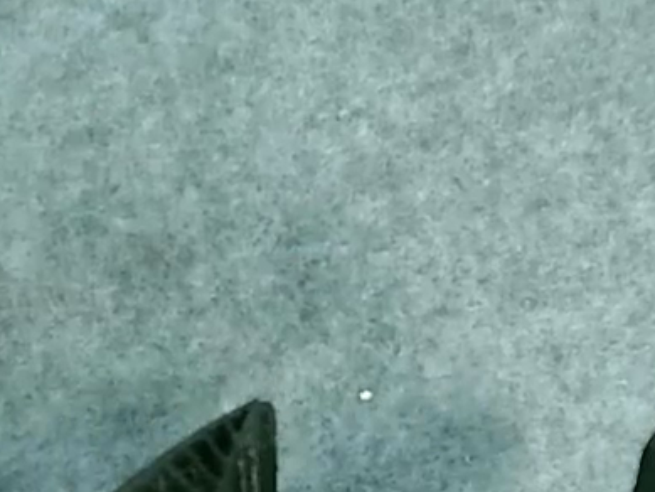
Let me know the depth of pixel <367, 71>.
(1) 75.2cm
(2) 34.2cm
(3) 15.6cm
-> (3) 15.6cm
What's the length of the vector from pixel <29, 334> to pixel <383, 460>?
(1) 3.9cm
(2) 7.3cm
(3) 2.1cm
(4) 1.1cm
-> (2) 7.3cm
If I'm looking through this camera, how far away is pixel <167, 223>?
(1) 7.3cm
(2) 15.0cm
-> (2) 15.0cm
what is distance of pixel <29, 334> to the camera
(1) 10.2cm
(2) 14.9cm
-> (2) 14.9cm
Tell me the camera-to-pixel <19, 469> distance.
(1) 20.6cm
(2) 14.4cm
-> (2) 14.4cm
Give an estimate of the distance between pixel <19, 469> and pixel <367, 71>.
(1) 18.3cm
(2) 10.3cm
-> (2) 10.3cm
